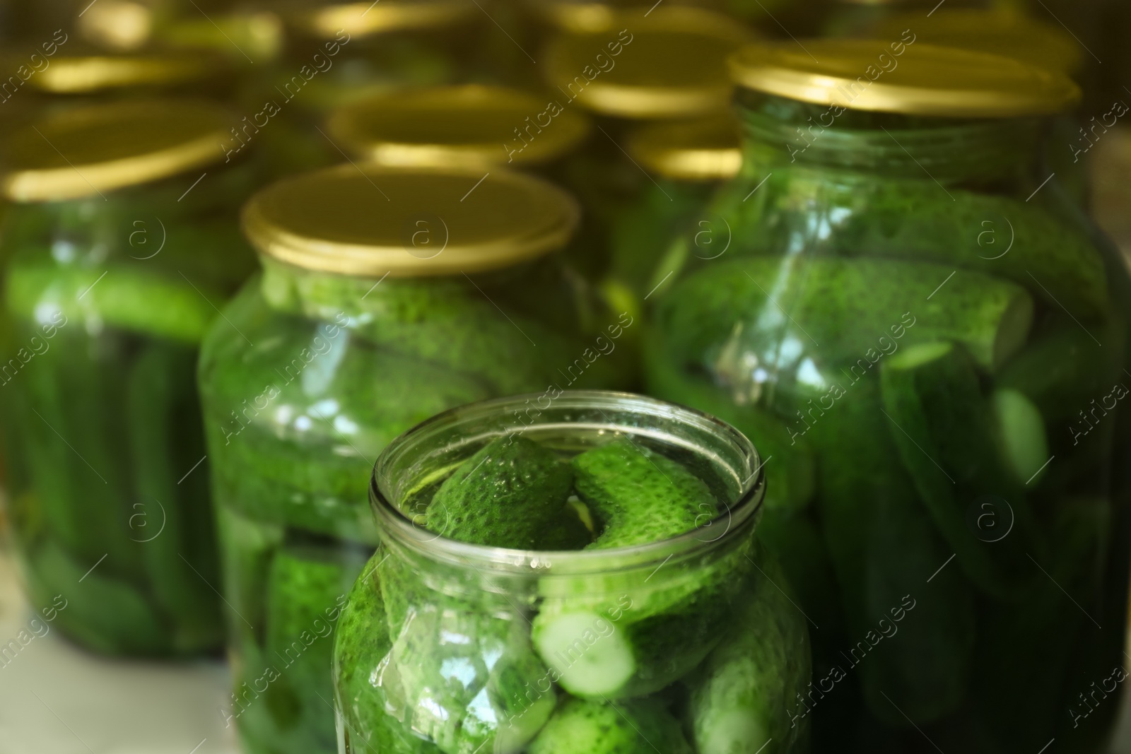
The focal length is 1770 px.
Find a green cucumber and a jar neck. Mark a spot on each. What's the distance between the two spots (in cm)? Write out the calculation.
Green cucumber: at (838, 310), depth ≈ 44.9 cm
Jar neck: at (887, 143), depth ≈ 44.8 cm
Difference in the image plane ≈ 4.4 cm
Depth difference = 44.9 - 44.8 = 0.1 cm
Total distance = sqrt(difference in the image plane^2 + depth difference^2) = sqrt(4.4^2 + 0.1^2) = 4.4 cm
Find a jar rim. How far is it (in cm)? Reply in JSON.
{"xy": [580, 556], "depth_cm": 36.4}
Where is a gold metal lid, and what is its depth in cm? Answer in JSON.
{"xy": [904, 77], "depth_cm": 45.0}
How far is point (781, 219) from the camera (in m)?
0.470
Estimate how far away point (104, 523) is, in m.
0.583
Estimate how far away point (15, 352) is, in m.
0.572
